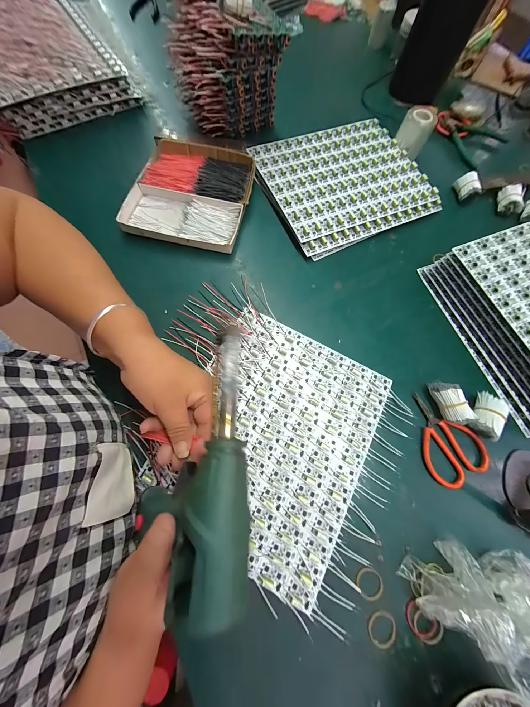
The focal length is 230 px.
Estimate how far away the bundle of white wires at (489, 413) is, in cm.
30.1
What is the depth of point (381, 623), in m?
0.238
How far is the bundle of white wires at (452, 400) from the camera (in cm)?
30.2
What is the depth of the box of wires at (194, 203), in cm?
40.4
